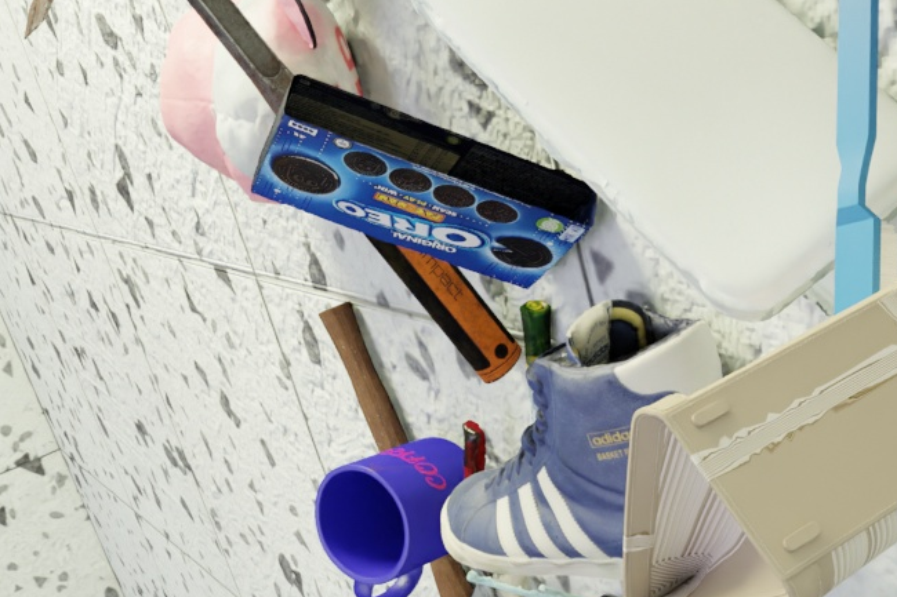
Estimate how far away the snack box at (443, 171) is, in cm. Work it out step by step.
Opposite edges: (273, 129), (575, 243)
Actual span ~ 15.4 cm
Span in pixels = sqrt((575 - 273)**2 + (243 - 129)**2) = 323 px
Focal length ~ 1270 px
Distance from the camera = focal length * actual span / span in pixels = 1270 * 15.4 / 323 = 60.6 cm
